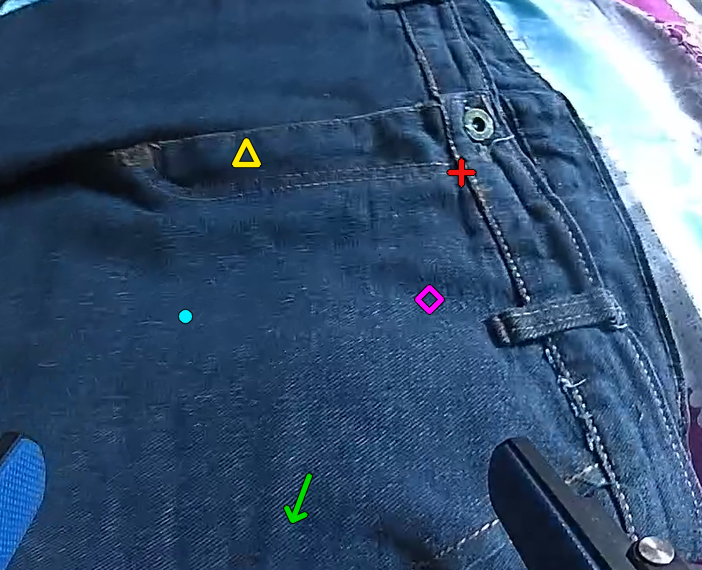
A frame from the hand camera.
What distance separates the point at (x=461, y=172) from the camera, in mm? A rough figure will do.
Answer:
233 millimeters.
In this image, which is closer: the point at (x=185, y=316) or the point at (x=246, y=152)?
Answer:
The point at (x=185, y=316).
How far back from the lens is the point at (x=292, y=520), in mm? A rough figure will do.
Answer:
153 millimeters.
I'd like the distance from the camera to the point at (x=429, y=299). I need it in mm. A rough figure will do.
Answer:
200 millimeters.
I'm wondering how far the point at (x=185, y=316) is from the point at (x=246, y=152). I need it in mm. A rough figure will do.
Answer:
88 millimeters.
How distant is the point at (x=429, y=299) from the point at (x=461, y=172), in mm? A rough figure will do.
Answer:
68 millimeters.
